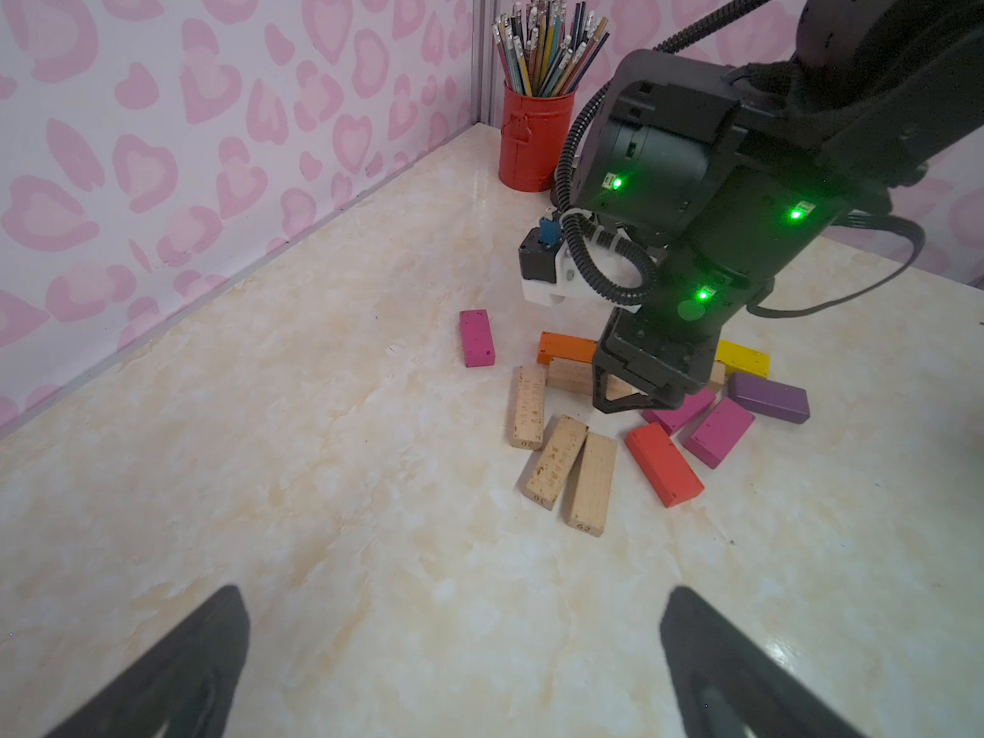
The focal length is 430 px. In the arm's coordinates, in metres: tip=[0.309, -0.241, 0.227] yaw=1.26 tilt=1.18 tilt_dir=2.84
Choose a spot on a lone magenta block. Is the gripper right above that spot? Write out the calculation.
Lone magenta block: at (477, 339)
Going straight down, the gripper lands at: (461, 703)
Error right in the image ≈ 0.018 m
Error up in the image ≈ 0.268 m
Image right, in the arm's axes = (cos(yaw), sin(yaw)) = (cos(1.26), sin(1.26)) = (0.306, 0.952)
Image up, in the arm's axes = (-sin(yaw), cos(yaw)) = (-0.952, 0.306)
Move = error right · image right + error up · image up = 0.018 · (0.306, 0.952) + 0.268 · (-0.952, 0.306) = (-0.250, 0.099) m
Goal = tip + move = (0.309, -0.241) + (-0.250, 0.099) = (0.059, -0.142) m
Length of the move = √((-0.250)² + 0.099²) = 0.269 m
Lined up (within 0.02 m)? 0.269 ≥ 0.02, so no
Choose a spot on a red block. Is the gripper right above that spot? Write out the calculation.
Red block: at (662, 462)
Going straight down, the gripper lands at: (461, 703)
Error right in the image ≈ 0.162 m
Error up in the image ≈ 0.143 m
Image right, in the arm's axes = (cos(yaw), sin(yaw)) = (cos(1.26), sin(1.26)) = (0.306, 0.952)
Image up, in the arm's axes = (-sin(yaw), cos(yaw)) = (-0.952, 0.306)
Move = error right · image right + error up · image up = 0.162 · (0.306, 0.952) + 0.143 · (-0.952, 0.306) = (-0.087, 0.198) m
Goal = tip + move = (0.309, -0.241) + (-0.087, 0.198) = (0.222, -0.043) m
Length of the move = √((-0.087)² + 0.198²) = 0.216 m
Lined up (within 0.02 m)? 0.216 ≥ 0.02, so no
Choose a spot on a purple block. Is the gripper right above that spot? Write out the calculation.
Purple block: at (771, 396)
Going straight down, the gripper lands at: (461, 703)
Error right in the image ≈ 0.274 m
Error up in the image ≈ 0.202 m
Image right, in the arm's axes = (cos(yaw), sin(yaw)) = (cos(1.26), sin(1.26)) = (0.306, 0.952)
Image up, in the arm's axes = (-sin(yaw), cos(yaw)) = (-0.952, 0.306)
Move = error right · image right + error up · image up = 0.274 · (0.306, 0.952) + 0.202 · (-0.952, 0.306) = (-0.108, 0.323) m
Goal = tip + move = (0.309, -0.241) + (-0.108, 0.323) = (0.201, 0.082) m
Length of the move = √((-0.108)² + 0.323²) = 0.341 m
Lined up (within 0.02 m)? 0.341 ≥ 0.02, so no
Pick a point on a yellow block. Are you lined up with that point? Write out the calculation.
Yellow block: at (745, 357)
Going straight down, the gripper lands at: (461, 703)
Error right in the image ≈ 0.271 m
Error up in the image ≈ 0.246 m
Image right, in the arm's axes = (cos(yaw), sin(yaw)) = (cos(1.26), sin(1.26)) = (0.306, 0.952)
Image up, in the arm's axes = (-sin(yaw), cos(yaw)) = (-0.952, 0.306)
Move = error right · image right + error up · image up = 0.271 · (0.306, 0.952) + 0.246 · (-0.952, 0.306) = (-0.151, 0.333) m
Goal = tip + move = (0.309, -0.241) + (-0.151, 0.333) = (0.158, 0.092) m
Length of the move = √((-0.151)² + 0.333²) = 0.366 m
Lined up (within 0.02 m)? 0.366 ≥ 0.02, so no
